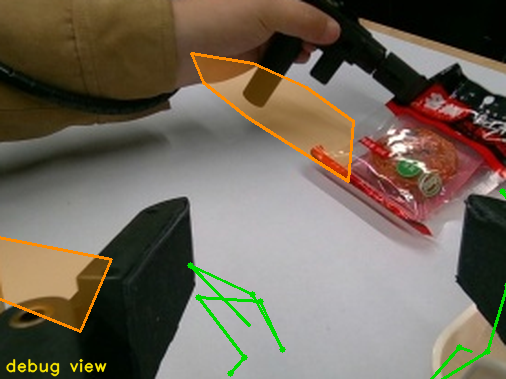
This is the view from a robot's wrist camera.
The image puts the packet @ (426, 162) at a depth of 281 millimetres.
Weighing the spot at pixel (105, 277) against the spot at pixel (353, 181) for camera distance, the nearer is the spot at pixel (105, 277).
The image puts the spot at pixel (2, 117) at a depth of 308 millimetres.
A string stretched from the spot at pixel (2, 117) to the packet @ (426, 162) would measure 312 millimetres.
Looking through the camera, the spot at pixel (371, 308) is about 212 millimetres away.
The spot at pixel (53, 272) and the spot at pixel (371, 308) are 196 millimetres apart.
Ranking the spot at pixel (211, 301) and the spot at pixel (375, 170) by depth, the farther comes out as the spot at pixel (375, 170).
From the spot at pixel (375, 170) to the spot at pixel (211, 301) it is 153 millimetres.
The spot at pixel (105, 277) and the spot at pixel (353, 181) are 241 millimetres apart.
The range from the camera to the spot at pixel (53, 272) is 262 millimetres.
